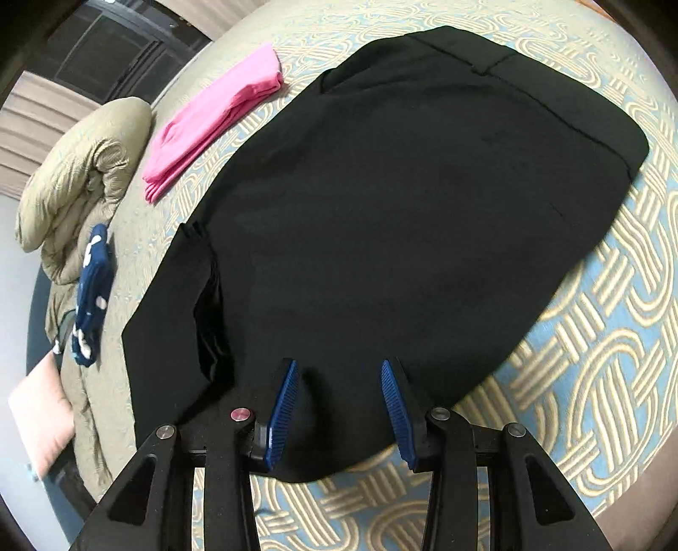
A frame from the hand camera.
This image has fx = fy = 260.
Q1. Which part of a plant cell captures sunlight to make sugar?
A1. The chloroplast

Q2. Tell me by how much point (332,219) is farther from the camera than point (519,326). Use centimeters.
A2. 5 centimetres farther.

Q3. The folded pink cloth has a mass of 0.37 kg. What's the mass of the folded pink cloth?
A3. The folded pink cloth has a mass of 0.37 kg.

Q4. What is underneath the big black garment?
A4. The black garment is lying on a blue and gold patterned cover.

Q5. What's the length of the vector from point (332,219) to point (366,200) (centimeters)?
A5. About 2 centimetres.

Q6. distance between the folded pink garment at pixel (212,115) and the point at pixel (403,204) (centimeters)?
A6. Around 29 centimetres.

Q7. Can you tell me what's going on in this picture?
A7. A gripper is poised over a black garment spread on a patterned surface, with folded pink and navy cloths and a bundled duvet nearby.

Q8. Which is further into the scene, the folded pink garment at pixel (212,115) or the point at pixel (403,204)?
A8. The folded pink garment is the farther one.

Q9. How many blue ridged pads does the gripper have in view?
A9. Two

